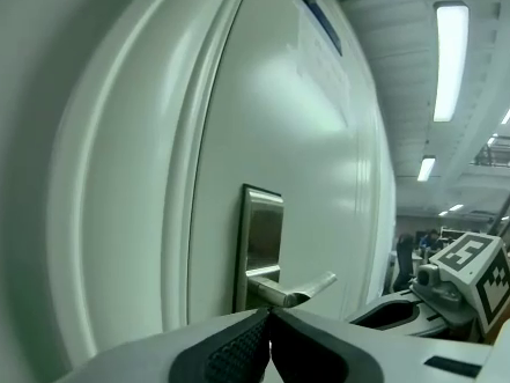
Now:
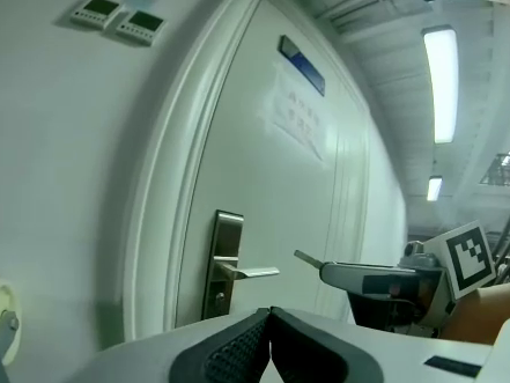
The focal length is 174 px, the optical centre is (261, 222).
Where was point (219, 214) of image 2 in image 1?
[247, 191]
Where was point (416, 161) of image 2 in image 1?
[409, 141]
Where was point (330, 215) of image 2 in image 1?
[356, 197]
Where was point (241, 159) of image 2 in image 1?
[273, 105]
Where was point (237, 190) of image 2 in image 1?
[271, 154]
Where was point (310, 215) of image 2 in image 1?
[343, 196]
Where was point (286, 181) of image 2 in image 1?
[322, 148]
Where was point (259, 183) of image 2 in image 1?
[297, 147]
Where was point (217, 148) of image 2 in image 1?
[240, 79]
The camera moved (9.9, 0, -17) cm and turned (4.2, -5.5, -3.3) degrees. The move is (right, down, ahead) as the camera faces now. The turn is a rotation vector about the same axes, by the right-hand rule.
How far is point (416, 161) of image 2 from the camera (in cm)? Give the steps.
In image 1: (409, 141)
Lens distortion: too large to triangulate
Depth by eye: about 191.5 cm
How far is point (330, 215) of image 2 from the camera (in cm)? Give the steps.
In image 1: (356, 197)
Lens distortion: too large to triangulate
Depth by eye: about 70.2 cm
